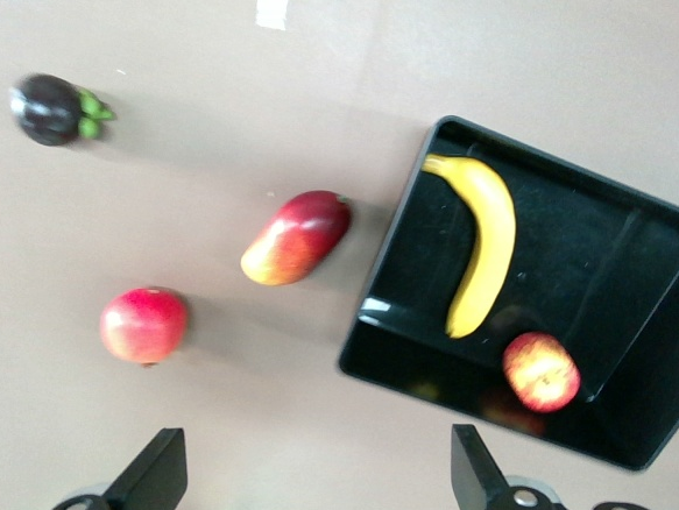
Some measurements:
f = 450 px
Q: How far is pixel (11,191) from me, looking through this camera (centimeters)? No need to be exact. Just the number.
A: 48
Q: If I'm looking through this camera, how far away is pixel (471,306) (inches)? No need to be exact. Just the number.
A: 18
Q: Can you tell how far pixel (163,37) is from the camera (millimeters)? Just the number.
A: 419
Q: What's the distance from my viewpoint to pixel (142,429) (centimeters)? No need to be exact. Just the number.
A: 57
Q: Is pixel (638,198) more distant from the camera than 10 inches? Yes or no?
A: yes
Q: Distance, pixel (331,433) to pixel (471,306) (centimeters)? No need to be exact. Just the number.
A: 24
